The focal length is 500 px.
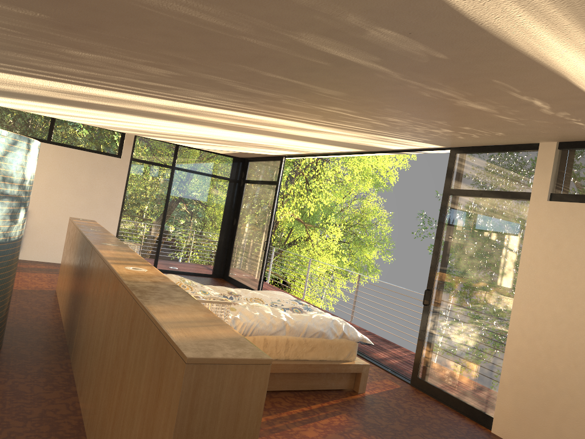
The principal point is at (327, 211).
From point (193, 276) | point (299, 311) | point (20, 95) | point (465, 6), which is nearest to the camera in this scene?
point (465, 6)

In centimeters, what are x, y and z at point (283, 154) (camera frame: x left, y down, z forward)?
(73, -94, 827)

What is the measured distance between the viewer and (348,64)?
1.75 meters

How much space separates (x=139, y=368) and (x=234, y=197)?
27.1ft

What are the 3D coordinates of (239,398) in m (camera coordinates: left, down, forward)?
(0.31, 0.64, 1.75)

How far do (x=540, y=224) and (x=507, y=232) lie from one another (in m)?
0.36

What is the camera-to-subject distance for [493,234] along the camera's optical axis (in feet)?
15.0

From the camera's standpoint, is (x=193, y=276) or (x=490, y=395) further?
(x=193, y=276)

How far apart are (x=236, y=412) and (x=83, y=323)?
2.62m

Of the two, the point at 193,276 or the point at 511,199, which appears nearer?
the point at 511,199

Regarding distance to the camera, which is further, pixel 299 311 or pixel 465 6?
pixel 299 311

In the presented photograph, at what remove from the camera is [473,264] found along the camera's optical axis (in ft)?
15.5

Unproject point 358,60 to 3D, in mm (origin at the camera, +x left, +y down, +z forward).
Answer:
(-103, -504, 1684)

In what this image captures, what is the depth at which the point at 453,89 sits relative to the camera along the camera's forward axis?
2.11m

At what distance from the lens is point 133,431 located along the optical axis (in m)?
2.07

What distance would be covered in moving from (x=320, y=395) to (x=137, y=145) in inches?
260

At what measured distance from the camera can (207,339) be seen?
6.22ft

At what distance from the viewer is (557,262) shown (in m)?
3.97

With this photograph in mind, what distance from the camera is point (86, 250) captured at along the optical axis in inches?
175

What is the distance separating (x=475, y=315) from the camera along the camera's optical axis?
4.62m

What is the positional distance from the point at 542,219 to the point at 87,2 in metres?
3.79

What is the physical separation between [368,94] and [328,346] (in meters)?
2.82

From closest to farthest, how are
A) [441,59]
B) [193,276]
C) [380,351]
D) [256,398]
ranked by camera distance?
[441,59] → [256,398] → [380,351] → [193,276]
